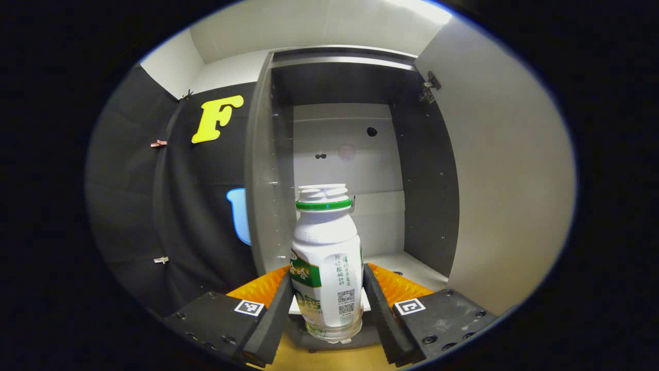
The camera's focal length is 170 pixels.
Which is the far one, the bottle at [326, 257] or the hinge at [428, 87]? The hinge
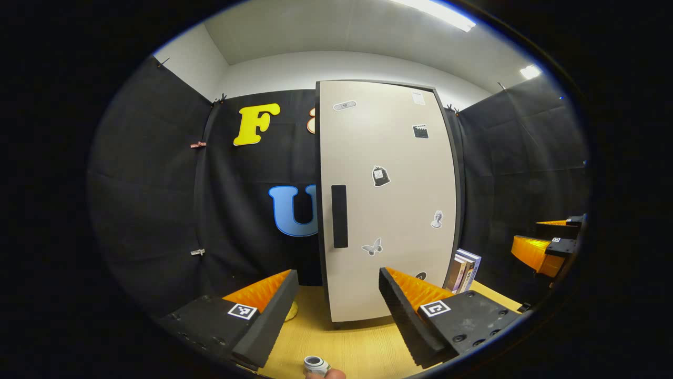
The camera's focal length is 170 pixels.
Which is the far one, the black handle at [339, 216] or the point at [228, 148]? The point at [228, 148]
